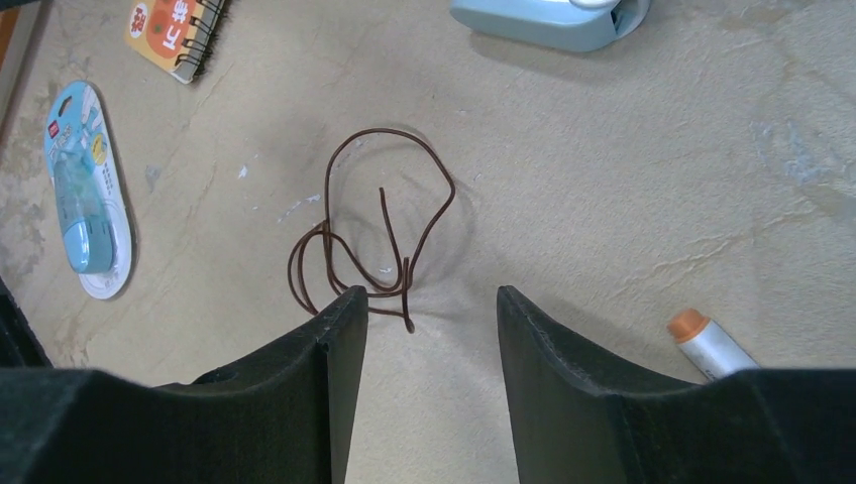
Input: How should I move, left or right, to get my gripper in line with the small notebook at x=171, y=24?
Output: left
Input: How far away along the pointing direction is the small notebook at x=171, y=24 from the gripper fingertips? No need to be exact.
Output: 0.18 m
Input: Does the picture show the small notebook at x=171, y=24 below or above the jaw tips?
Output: above
